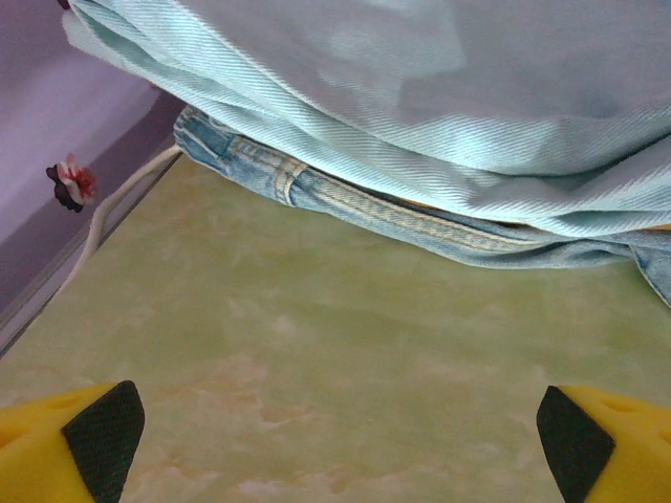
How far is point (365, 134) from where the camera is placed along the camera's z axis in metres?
0.177

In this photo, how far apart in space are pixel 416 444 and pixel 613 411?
0.321ft

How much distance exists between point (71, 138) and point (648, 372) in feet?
1.275

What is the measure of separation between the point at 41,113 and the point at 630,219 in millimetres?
358

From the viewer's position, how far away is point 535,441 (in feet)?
0.513

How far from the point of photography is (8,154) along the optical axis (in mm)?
272

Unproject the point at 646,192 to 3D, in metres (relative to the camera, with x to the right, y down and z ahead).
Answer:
(0.110, -0.021, 0.144)

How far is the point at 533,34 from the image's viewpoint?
0.218m

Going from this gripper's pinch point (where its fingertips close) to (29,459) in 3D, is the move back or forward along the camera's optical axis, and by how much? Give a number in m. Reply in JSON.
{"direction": "back", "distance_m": 0.033}

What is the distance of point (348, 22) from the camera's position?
0.692 ft

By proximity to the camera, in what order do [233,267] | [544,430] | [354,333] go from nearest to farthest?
1. [544,430]
2. [354,333]
3. [233,267]

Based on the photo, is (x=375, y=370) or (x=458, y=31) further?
(x=458, y=31)

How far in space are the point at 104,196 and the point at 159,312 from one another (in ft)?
0.620

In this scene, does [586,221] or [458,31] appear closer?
[586,221]

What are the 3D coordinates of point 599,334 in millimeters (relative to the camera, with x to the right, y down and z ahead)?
(120, 38, 185)

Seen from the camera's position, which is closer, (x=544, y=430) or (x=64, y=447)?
(x=64, y=447)

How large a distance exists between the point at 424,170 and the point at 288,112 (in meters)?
0.064

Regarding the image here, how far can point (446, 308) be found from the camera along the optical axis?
201mm

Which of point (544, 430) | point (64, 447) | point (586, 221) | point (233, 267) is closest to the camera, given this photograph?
point (64, 447)

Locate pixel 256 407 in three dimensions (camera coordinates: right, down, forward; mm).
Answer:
(-34, 66, 174)

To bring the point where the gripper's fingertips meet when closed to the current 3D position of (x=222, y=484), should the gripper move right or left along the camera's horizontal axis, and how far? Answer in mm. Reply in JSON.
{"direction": "left", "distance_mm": 44}

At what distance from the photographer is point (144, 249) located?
0.808 feet

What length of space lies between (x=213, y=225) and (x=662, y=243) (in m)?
0.235

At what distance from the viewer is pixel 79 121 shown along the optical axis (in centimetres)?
31.7

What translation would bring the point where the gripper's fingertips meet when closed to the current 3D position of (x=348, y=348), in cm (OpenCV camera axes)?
(0.5, 1.5, 9.5)

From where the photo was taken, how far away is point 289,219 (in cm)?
25.5

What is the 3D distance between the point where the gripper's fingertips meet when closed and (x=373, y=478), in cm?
8.0
